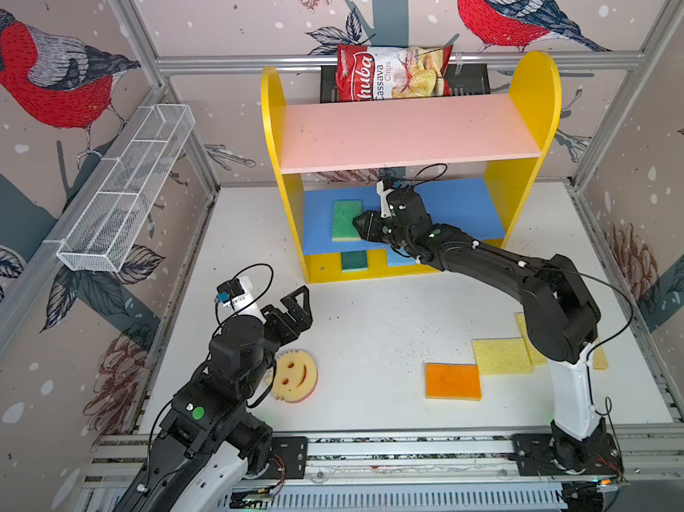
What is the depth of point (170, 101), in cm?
100.1
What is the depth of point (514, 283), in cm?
55.9
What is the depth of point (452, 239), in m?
0.69
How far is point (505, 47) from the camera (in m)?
0.95
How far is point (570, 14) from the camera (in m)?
0.89
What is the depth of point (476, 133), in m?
0.76
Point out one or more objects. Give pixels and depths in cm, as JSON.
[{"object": "red cassava chips bag", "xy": [365, 73], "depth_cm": 88.3}, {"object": "black wire basket", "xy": [466, 78], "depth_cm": 95.0}]
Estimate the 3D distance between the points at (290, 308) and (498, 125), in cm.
53.6
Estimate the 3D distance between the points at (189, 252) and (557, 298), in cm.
99.6
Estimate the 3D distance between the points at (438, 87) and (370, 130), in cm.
23.8
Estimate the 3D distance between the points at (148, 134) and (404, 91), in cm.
60.5
